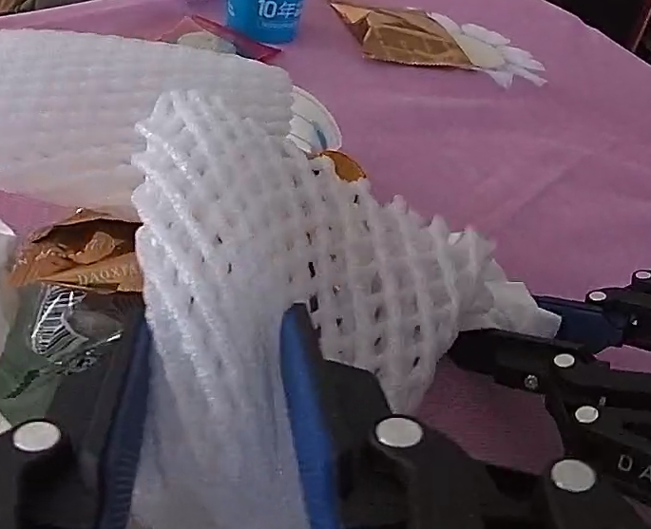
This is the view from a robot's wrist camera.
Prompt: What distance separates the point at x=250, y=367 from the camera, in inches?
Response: Maybe 4.5 in.

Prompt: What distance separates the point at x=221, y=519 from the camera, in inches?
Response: Maybe 4.5 in.

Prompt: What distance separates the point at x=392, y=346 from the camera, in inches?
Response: Maybe 5.7 in.

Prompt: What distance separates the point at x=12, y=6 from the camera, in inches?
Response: Maybe 36.6 in.

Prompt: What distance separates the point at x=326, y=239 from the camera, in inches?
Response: Maybe 5.5 in.

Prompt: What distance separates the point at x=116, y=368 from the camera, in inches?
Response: Maybe 3.9 in.

